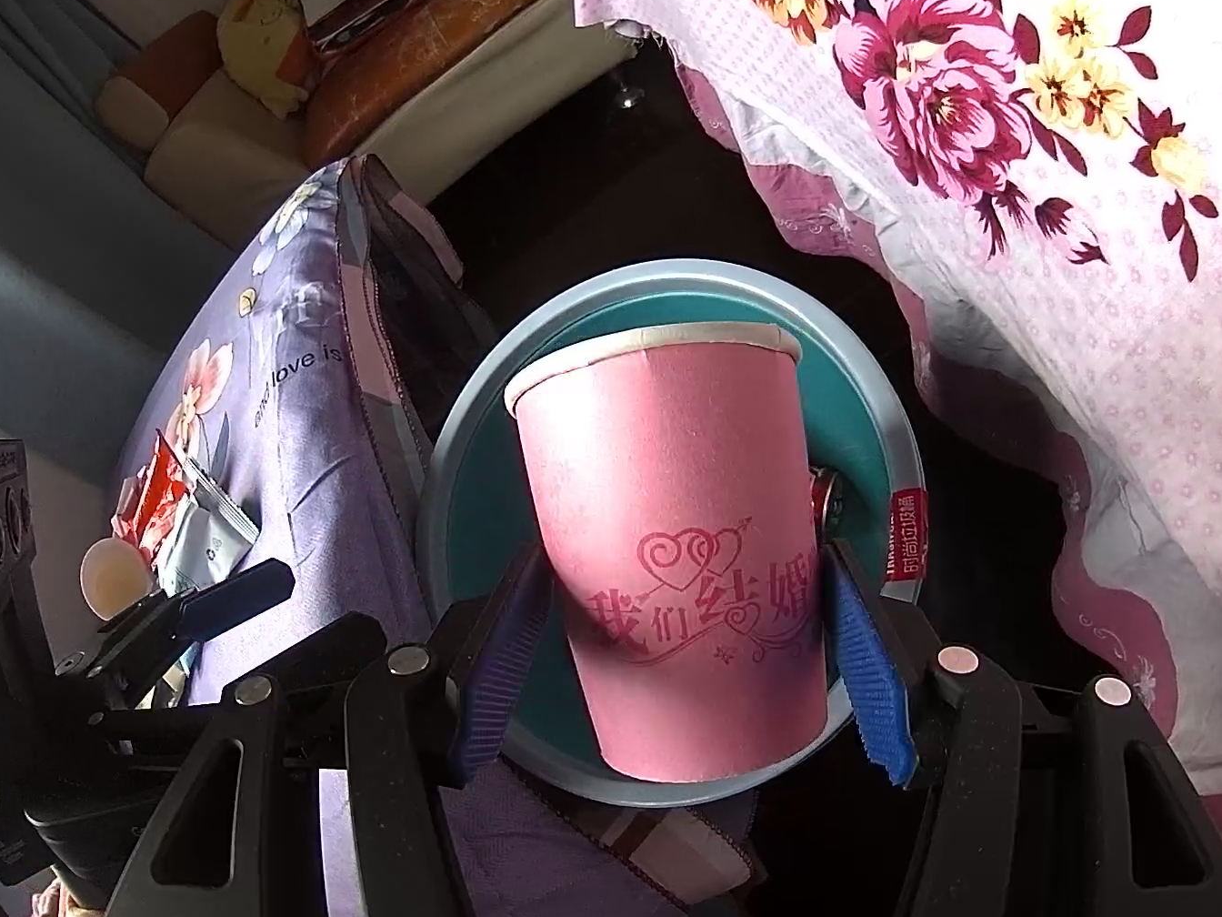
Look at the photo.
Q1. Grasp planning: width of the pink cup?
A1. Close to 5.1 centimetres.

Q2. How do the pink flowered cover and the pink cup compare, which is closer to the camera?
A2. It looks like the pink cup is nearer.

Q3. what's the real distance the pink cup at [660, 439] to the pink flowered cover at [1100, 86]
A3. I'd say 17.6 centimetres.

